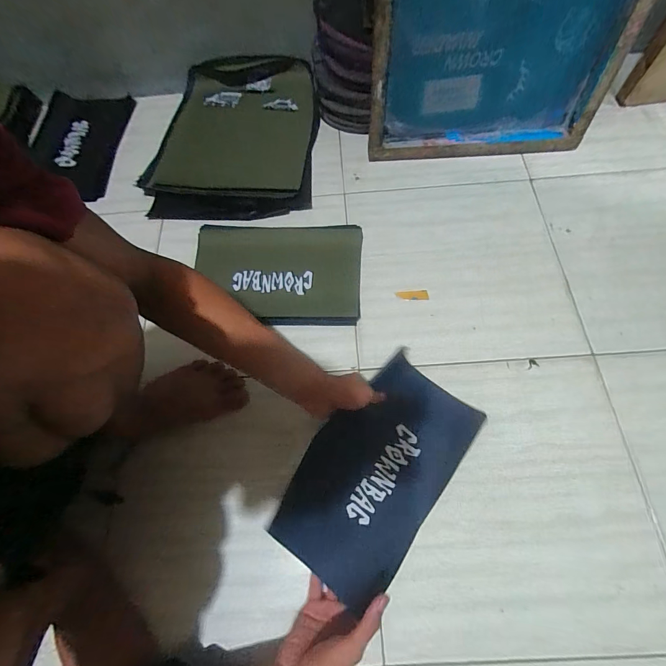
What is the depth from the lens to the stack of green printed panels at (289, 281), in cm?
67.8
